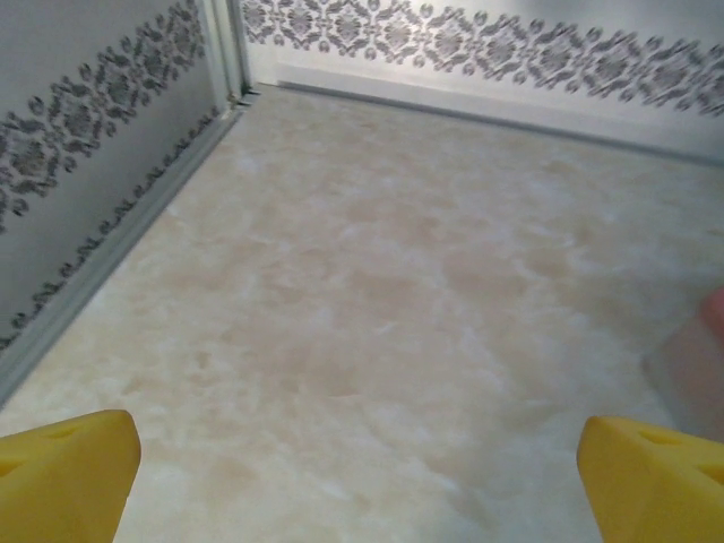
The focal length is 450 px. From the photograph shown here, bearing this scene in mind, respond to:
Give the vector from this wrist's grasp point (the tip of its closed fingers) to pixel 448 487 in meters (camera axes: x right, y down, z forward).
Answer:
(0.056, 0.095, 0.175)

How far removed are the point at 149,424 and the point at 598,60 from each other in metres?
0.554

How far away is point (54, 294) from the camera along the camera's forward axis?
402mm

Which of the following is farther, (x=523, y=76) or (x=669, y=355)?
(x=523, y=76)

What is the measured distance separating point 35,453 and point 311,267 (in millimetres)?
307

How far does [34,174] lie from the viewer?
0.361 metres

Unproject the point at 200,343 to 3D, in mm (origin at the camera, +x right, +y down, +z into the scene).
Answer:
(-113, 50, 328)

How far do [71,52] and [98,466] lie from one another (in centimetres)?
41.0

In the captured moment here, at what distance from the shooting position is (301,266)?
0.378m

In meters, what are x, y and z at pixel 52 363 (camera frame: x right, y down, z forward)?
(-0.215, 0.063, 0.313)

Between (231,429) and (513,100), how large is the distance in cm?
48.1

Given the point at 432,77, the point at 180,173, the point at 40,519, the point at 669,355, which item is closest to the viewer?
the point at 40,519

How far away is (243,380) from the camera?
12.19 inches

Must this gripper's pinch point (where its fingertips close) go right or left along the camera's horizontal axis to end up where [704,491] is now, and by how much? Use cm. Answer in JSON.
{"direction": "right", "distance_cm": 4.9}

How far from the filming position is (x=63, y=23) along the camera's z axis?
0.357 m

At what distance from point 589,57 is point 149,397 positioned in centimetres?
54.0

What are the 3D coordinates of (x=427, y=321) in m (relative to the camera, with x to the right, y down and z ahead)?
(0.056, 0.036, 0.346)

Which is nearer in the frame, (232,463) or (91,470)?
(91,470)

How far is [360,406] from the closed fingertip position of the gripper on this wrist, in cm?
21.4

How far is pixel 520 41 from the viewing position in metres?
0.487

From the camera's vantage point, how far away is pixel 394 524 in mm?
255

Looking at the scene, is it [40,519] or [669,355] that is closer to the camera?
[40,519]

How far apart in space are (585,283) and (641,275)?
0.055m

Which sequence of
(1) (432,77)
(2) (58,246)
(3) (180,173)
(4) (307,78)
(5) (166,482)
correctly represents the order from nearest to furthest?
(5) (166,482), (2) (58,246), (3) (180,173), (1) (432,77), (4) (307,78)

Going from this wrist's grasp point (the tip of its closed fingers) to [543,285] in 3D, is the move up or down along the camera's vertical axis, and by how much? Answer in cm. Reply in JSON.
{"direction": "up", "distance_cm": 2.6}

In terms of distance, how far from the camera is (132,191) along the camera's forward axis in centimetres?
47.8

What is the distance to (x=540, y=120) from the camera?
1.775 feet
